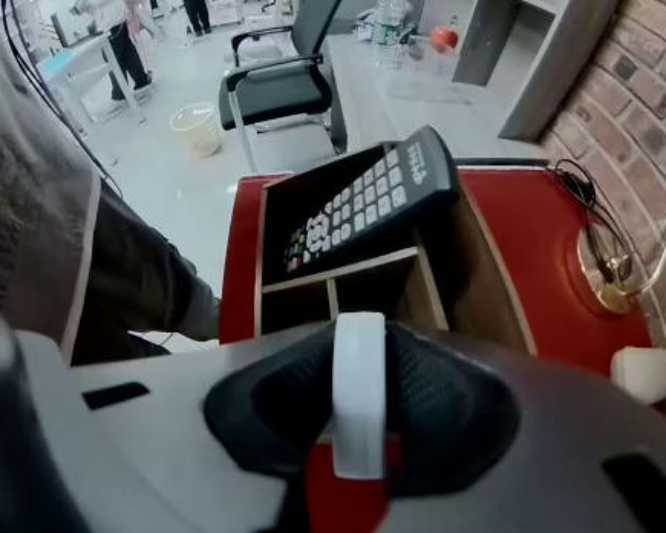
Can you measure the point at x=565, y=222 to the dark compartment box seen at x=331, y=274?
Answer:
About 39.1 centimeters apart.
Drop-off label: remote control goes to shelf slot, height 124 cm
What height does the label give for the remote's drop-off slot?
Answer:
The label gives a height of 124 cm.
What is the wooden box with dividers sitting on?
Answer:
A red surface
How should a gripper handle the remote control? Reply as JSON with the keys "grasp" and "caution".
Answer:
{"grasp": "hold it gently by its long side edges", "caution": "avoid pressing the buttons"}
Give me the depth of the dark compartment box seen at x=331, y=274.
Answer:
Roughly 14.9 centimeters.
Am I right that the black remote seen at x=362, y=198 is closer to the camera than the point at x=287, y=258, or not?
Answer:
yes
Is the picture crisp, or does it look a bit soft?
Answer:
It looks a bit soft, with fine details slightly smeared.
